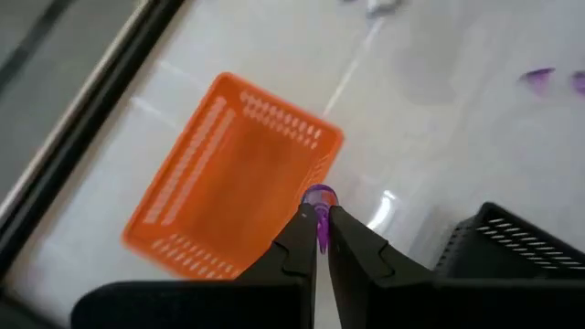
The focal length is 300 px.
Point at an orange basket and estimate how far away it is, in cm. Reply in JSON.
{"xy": [254, 151], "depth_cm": 28.3}
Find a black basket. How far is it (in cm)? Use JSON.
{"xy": [498, 247], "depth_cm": 26.4}
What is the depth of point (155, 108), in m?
0.296
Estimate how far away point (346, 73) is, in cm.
29.6
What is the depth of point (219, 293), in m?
0.035
